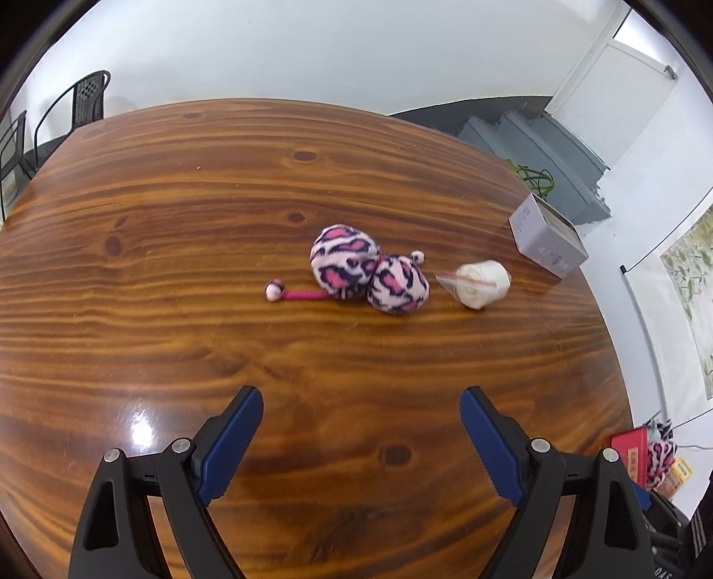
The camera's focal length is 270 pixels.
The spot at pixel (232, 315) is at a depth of 0.172 m.
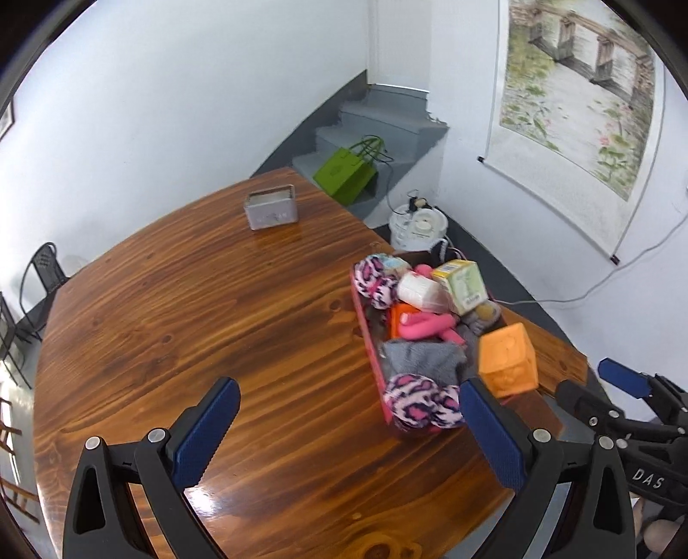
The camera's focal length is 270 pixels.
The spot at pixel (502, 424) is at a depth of 0.072 m.
